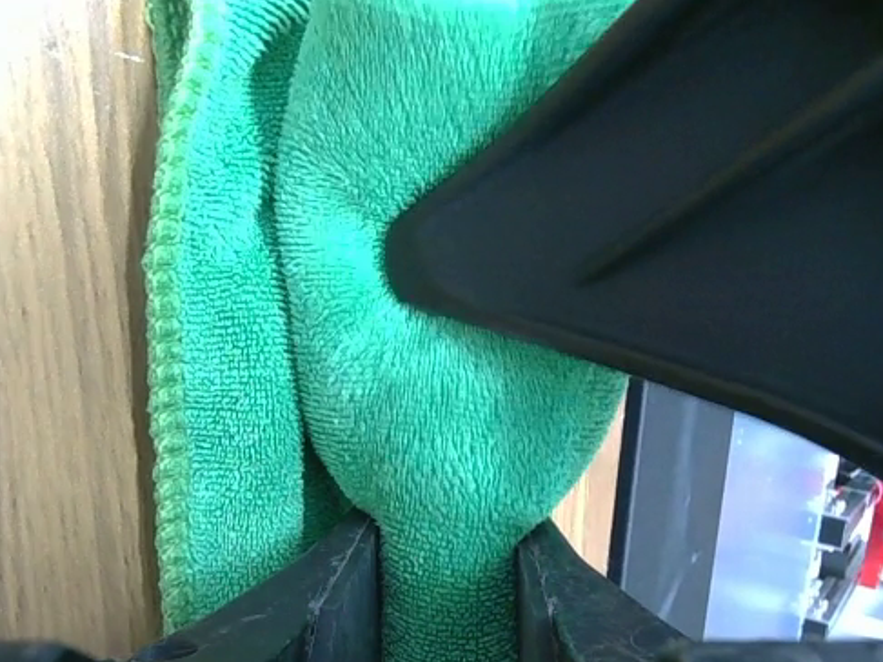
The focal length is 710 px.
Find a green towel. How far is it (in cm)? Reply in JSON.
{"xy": [317, 106], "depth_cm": 10.8}
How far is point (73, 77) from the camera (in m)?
0.099
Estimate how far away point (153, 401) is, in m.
0.112
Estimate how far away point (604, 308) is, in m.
0.104
